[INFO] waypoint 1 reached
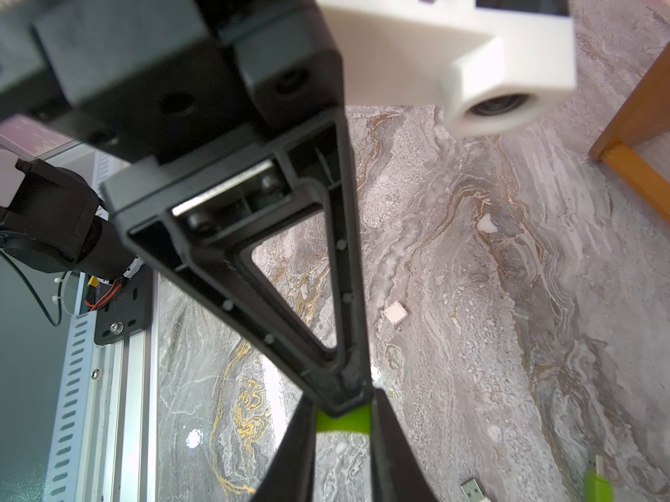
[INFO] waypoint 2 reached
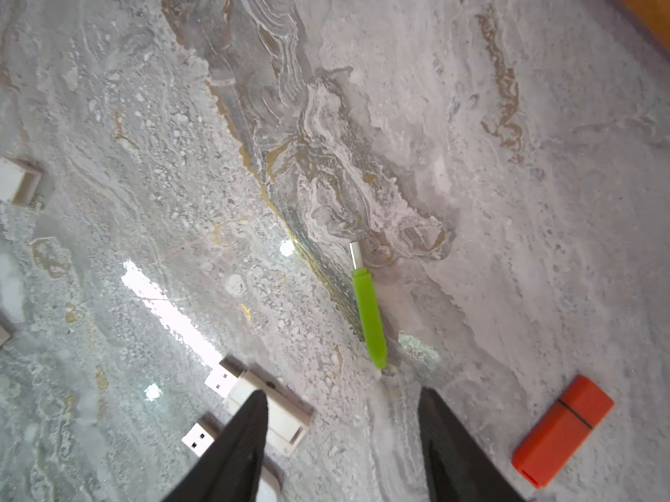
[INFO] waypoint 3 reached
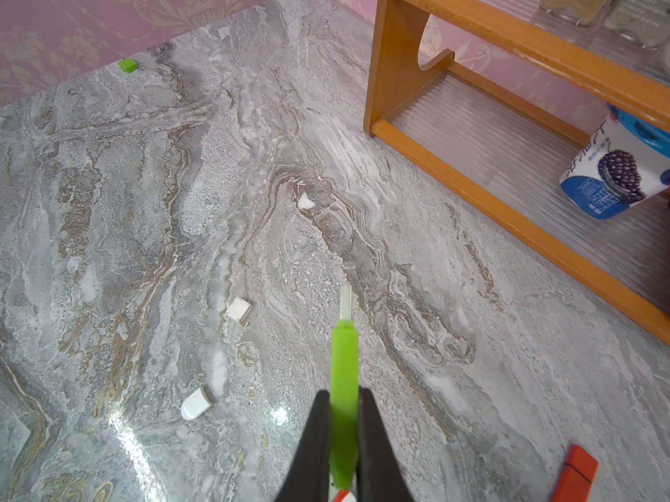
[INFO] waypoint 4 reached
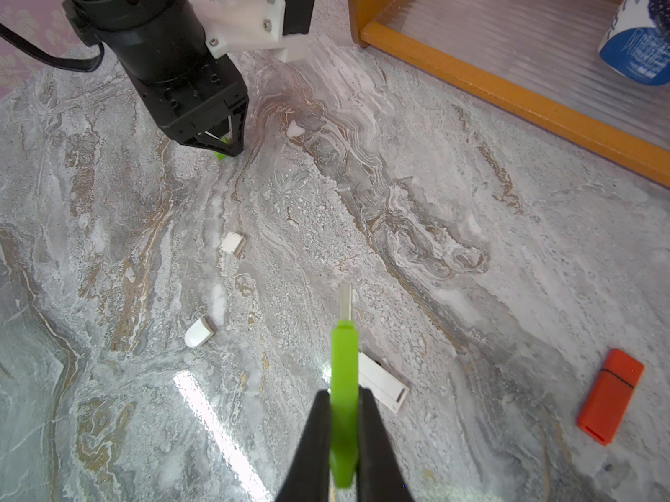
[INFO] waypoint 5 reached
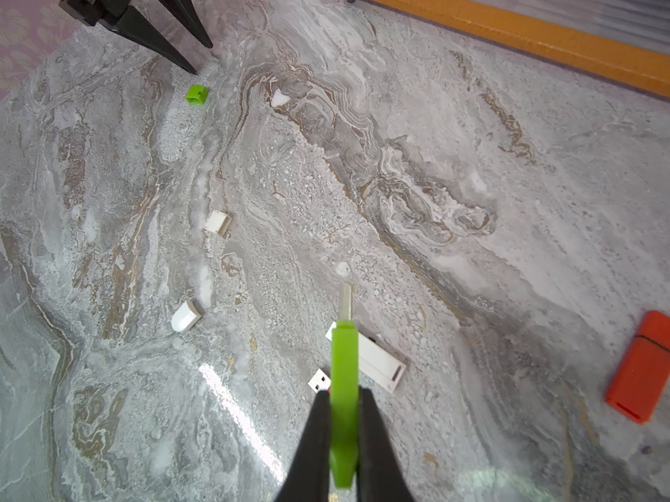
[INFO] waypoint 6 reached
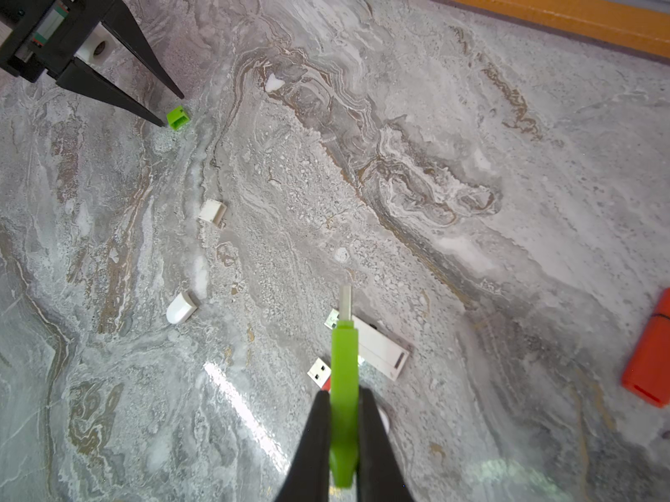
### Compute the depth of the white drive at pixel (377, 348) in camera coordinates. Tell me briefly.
About 0.169 metres from the camera.

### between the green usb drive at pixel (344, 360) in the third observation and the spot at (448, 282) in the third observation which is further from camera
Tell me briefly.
I think the spot at (448, 282) in the third observation.

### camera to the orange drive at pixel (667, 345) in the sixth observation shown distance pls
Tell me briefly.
It's about 0.134 metres away.

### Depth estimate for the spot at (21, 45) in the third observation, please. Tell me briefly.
It's roughly 0.399 metres from the lens.

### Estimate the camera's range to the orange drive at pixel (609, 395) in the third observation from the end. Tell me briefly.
It's about 0.173 metres away.

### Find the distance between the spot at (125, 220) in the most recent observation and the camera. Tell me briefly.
0.262 metres, roughly.

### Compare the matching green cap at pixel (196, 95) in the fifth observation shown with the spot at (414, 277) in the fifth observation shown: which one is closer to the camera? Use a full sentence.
It looks like the spot at (414, 277) in the fifth observation shown is nearer.

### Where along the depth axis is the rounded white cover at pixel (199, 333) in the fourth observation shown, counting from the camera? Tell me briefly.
Approximately 0.229 metres.

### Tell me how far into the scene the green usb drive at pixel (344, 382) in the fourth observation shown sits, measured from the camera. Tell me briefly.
Approximately 0.082 metres.

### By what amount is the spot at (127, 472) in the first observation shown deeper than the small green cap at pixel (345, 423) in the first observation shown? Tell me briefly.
Something like 0.196 metres.

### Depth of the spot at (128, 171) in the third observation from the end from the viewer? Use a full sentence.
The camera is 0.311 metres from the spot at (128, 171) in the third observation from the end.

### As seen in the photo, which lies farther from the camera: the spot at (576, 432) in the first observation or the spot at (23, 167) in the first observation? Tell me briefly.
The spot at (23, 167) in the first observation, I'd say.

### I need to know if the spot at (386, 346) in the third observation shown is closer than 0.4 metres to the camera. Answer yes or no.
yes

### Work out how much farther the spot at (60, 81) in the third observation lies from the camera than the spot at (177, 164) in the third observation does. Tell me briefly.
Around 0.108 metres deeper.

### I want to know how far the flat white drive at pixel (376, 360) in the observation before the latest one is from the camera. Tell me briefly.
Maybe 0.176 metres.

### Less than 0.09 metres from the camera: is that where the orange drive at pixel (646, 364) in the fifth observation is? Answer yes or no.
no

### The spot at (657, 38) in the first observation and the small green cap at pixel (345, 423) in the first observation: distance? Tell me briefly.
~0.531 metres

